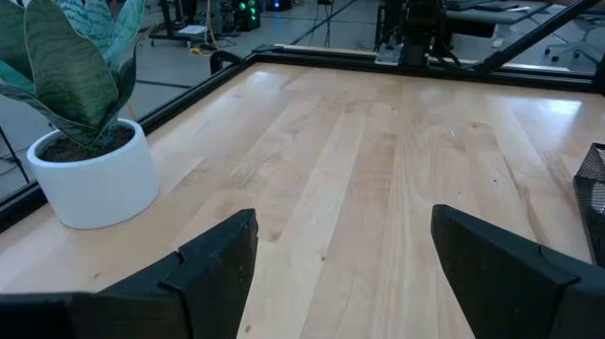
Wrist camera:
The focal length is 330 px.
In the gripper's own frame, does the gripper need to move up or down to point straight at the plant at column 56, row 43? In the end effector's frame, the vertical direction toward the plant at column 56, row 43 is up.
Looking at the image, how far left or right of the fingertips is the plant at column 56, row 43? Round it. Compared with the fingertips, the plant at column 56, row 43 sits off to the side by 18 centimeters left.
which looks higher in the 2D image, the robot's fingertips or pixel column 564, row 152 Pixel column 564, row 152 is higher in the 2D image.
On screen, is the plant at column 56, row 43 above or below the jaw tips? In the frame, the plant at column 56, row 43 is above the jaw tips.
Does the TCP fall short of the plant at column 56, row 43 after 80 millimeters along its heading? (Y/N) Y
